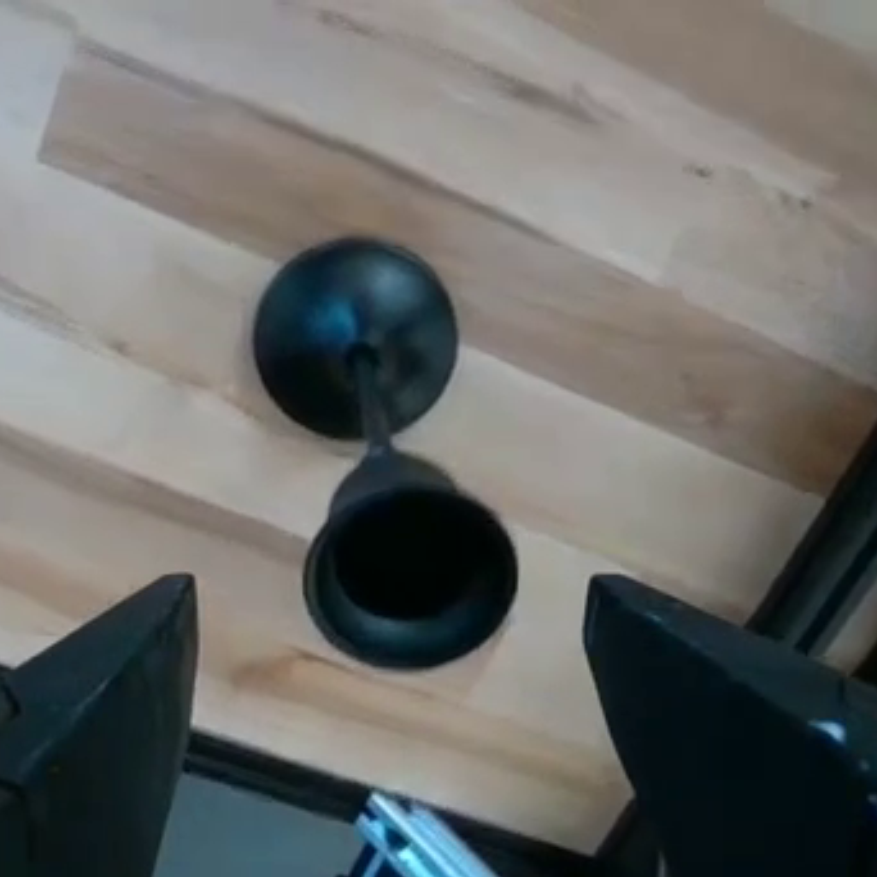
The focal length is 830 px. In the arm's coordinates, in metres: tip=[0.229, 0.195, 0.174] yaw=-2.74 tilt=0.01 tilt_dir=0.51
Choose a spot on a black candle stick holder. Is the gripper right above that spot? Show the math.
Black candle stick holder: at (411, 562)
Going straight down, the gripper lands at: (397, 525)
Error right in the image ≈ 0.003 m
Error up in the image ≈ -0.007 m
Image right, in the arm's axes = (cos(yaw), sin(yaw)) = (cos(-2.74), sin(-2.74)) = (-0.920, -0.391)
Image up, in the arm's axes = (-sin(yaw), cos(yaw)) = (0.391, -0.920)
Move = error right × image right + error up × image up = 0.003 × (-0.920, -0.391) + (-0.007) × (0.391, -0.920) = (-0.005, 0.005) m
Goal = tip + move = (0.229, 0.195) + (-0.005, 0.005) = (0.224, 0.200) m
Length of the move = √((-0.005)² + 0.005²) = 0.007 m
Lined up (within 0.02 m)? 0.007 < 0.02, so yes
